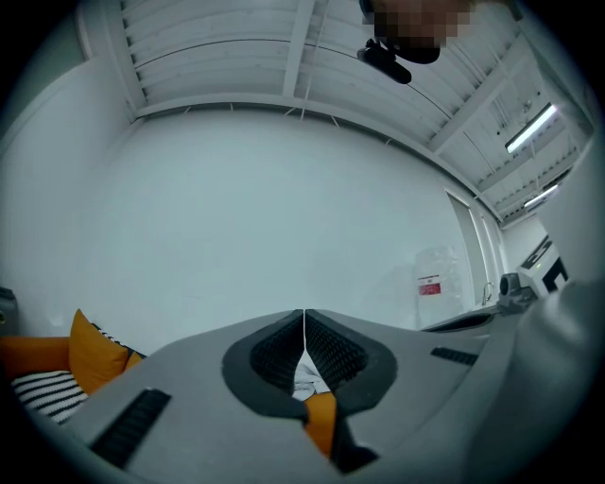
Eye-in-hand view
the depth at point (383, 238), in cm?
Point (383, 238) sits about 82.6 centimetres away.
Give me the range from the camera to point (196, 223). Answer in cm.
It's roughly 64.0 centimetres from the lens.
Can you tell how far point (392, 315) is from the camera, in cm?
About 65.9 centimetres.
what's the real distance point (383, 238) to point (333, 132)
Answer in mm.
1093 millimetres
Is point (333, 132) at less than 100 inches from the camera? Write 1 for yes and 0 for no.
1
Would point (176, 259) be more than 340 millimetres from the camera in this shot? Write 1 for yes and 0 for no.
1
